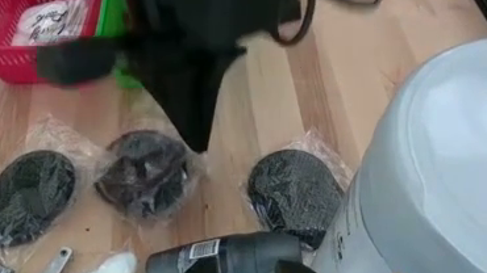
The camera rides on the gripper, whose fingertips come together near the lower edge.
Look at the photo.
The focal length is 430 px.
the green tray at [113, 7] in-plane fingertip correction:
left: 10.6 cm and up: 8.8 cm
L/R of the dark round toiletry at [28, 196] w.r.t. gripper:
left
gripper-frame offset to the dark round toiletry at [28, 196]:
left: 16.3 cm, down: 6.9 cm and forward: 24.5 cm
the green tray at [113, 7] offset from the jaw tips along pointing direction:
38.0 cm
